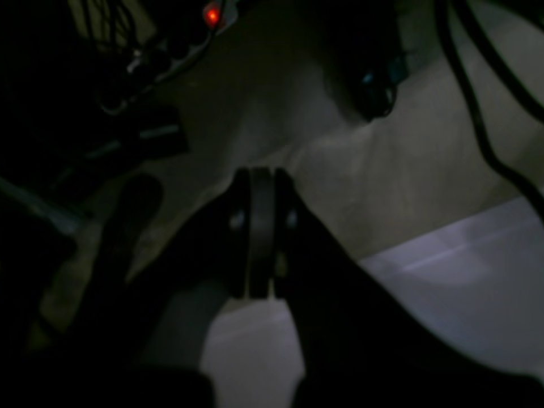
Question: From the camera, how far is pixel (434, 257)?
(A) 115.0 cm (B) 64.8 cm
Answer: A

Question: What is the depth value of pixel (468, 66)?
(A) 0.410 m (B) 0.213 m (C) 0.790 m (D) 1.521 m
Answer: C

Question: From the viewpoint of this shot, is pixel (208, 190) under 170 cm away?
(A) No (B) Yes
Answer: B

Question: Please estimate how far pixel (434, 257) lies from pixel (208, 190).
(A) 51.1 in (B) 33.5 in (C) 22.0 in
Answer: B

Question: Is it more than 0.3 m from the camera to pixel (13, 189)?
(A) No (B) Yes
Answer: B

